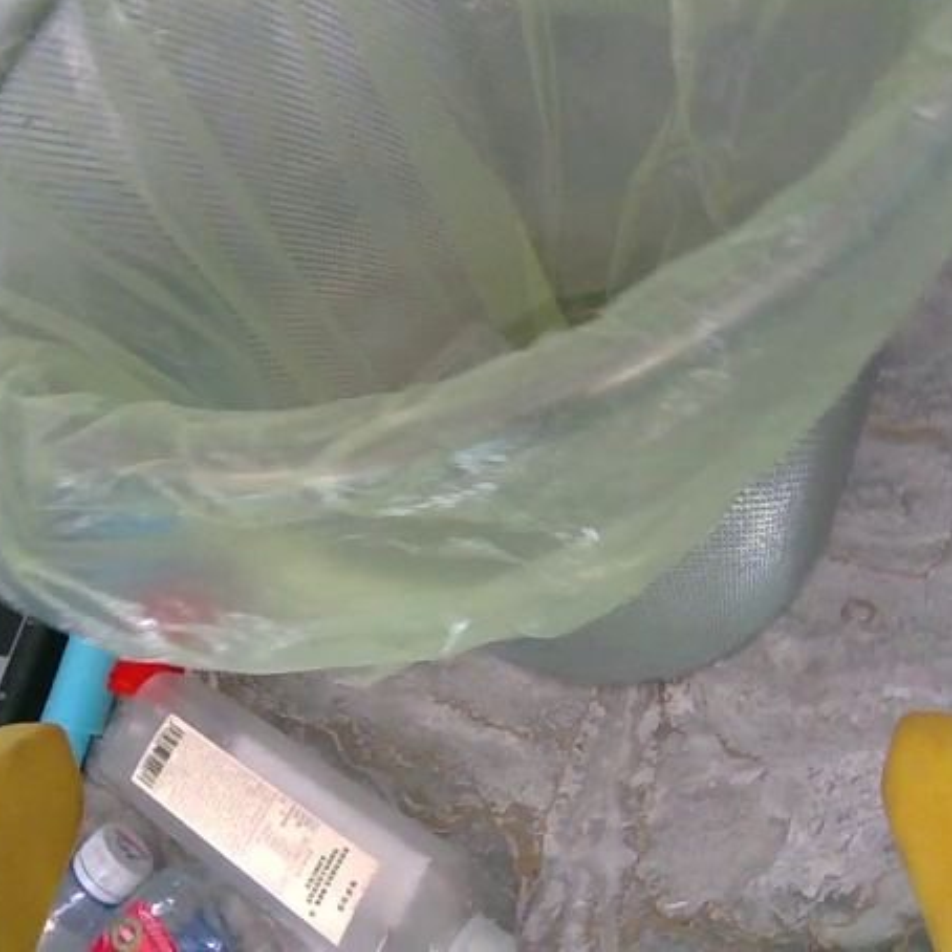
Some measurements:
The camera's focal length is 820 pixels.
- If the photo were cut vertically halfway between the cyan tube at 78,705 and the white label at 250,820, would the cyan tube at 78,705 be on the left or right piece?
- Left
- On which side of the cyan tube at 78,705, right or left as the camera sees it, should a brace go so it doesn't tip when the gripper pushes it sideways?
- Left
